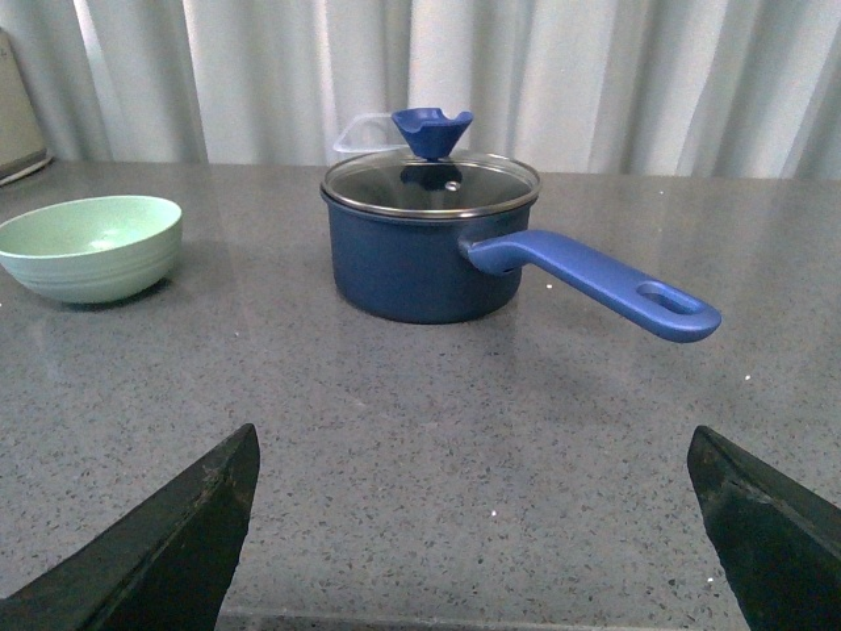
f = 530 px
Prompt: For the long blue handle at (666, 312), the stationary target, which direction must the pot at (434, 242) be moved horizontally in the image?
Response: right

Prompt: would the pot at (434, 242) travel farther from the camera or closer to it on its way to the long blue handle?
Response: closer

